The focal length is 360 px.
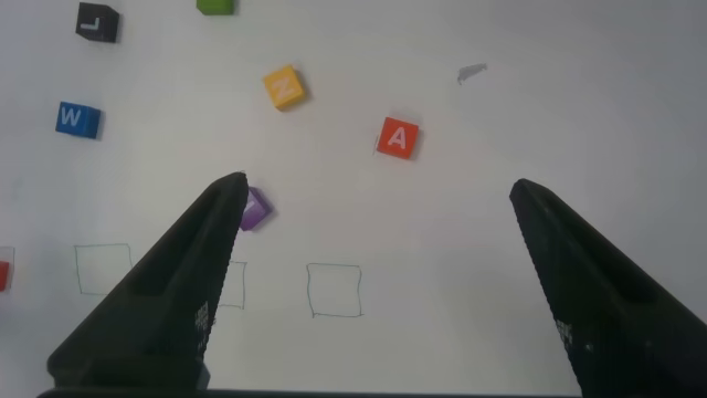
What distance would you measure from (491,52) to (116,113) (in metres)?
0.36

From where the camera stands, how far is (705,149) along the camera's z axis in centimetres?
30.8

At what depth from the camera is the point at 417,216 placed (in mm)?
327

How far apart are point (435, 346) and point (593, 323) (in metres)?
0.26

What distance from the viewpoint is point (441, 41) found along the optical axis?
12.82 inches

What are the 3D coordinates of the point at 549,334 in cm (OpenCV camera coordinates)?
(17.7, 11.7, 31.7)

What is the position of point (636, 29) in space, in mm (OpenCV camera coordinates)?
(252, -153, 313)

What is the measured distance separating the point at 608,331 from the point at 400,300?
0.841 ft

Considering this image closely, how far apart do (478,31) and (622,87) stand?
0.444 feet

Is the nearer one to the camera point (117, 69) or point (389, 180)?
point (389, 180)

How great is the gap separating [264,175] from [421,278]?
0.17 meters

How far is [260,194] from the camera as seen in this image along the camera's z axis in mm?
338

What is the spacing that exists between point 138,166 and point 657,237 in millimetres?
482

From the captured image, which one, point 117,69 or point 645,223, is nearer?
point 645,223

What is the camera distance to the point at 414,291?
0.33 meters

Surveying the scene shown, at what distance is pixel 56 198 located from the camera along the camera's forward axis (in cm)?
35.4

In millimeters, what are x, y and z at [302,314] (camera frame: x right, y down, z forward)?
(-45, 104, 334)

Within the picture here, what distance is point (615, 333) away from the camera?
76 mm

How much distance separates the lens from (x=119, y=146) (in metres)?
0.35

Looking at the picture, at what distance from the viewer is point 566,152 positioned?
31.7 centimetres

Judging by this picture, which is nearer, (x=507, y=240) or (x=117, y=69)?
(x=507, y=240)
